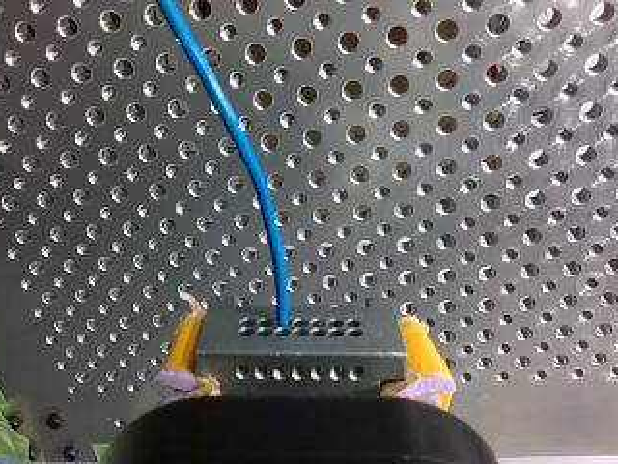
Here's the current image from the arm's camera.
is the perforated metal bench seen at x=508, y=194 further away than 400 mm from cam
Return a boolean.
False
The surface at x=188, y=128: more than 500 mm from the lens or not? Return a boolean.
False
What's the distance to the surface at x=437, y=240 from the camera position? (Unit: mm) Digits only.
291
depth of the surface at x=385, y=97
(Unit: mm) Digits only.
259
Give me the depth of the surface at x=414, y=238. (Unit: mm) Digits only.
292
